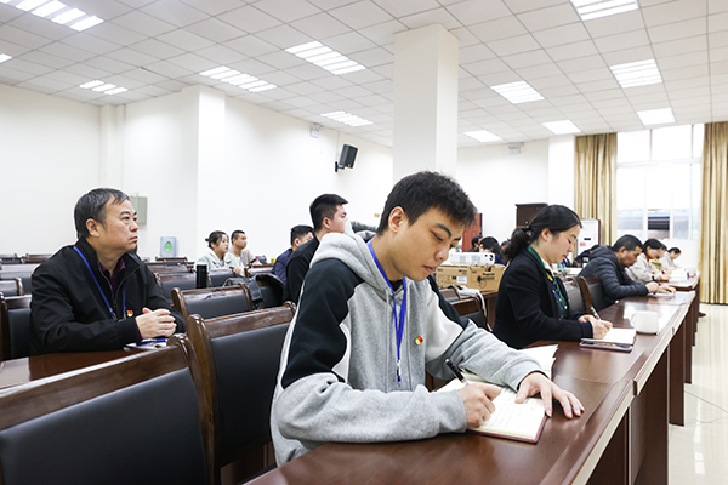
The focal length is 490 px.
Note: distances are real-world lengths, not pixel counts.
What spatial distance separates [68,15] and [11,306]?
478cm

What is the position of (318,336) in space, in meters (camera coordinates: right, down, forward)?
(-0.09, 0.18, 0.93)

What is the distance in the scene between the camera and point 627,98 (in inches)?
306

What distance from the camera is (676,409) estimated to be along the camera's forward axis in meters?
3.07

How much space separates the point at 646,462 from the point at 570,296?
96cm

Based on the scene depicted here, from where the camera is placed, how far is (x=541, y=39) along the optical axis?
5578 millimetres

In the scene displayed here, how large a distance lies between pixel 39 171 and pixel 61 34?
2924 millimetres

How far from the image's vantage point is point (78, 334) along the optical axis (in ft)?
5.67

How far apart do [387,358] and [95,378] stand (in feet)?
1.96

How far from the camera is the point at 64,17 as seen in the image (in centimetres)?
541

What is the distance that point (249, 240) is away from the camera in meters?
8.58

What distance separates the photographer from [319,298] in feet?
3.21

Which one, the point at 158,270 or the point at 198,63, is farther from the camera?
the point at 198,63

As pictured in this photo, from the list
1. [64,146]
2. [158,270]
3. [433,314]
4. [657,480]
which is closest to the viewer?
[433,314]

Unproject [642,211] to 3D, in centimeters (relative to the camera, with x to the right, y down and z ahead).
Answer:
(599, -67, 1048)

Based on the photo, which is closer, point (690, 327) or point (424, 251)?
point (424, 251)

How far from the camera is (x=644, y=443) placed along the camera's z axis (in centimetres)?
226

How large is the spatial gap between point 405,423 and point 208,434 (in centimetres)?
44

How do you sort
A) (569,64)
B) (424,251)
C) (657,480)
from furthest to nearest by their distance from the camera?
1. (569,64)
2. (657,480)
3. (424,251)

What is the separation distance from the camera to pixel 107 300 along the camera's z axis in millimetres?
2014

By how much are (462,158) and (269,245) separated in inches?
216

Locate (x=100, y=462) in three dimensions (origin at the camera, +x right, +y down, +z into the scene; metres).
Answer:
(-0.43, 0.36, 0.79)

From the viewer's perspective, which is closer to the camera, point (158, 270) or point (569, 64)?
point (158, 270)
